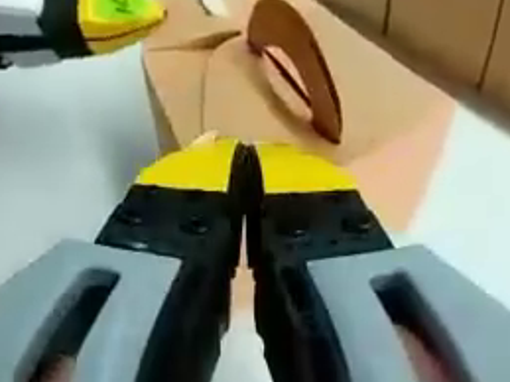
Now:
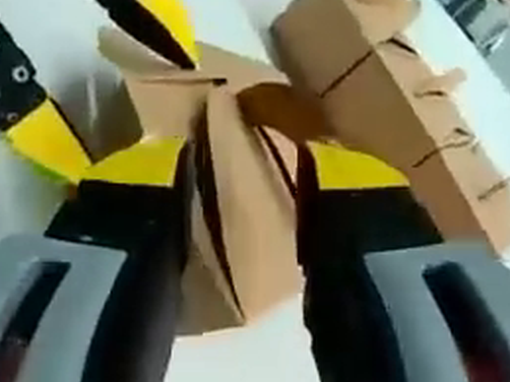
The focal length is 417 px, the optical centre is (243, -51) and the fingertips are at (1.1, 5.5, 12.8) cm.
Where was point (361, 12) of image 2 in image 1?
out of view
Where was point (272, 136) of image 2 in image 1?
[275, 54]
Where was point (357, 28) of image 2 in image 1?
out of view
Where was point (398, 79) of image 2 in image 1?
out of view
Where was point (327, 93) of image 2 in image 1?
[388, 13]
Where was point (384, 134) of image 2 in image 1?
[456, 8]
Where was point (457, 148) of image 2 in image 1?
out of view
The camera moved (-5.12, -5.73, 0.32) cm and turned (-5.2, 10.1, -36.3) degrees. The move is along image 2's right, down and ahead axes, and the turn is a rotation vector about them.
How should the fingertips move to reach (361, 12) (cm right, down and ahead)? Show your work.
Match in image 1: out of view, so can't triangulate
Depth ≈ 34.3 cm
Right of the camera ≈ 10.0 cm
Down from the camera ≈ 5.4 cm
From the fingertips = (right, down, depth) - fingertips = (10.0, 5.4, 34.3) - (1.1, 5.5, 12.8) = (8.9, -0.1, 21.5) cm
Would the fingertips close on that exact spot? no
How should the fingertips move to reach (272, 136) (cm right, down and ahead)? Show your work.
Match in image 1: (275, 54)
Lens distortion: too large to triangulate
Depth ≈ 15.1 cm
Right of the camera ≈ 1.1 cm
Down from the camera ≈ 7.3 cm
From the fingertips = (right, down, depth) - fingertips = (1.1, 7.3, 15.1) - (1.1, 5.5, 12.8) = (0.0, 1.8, 2.3) cm
Would the fingertips close on that exact spot? no
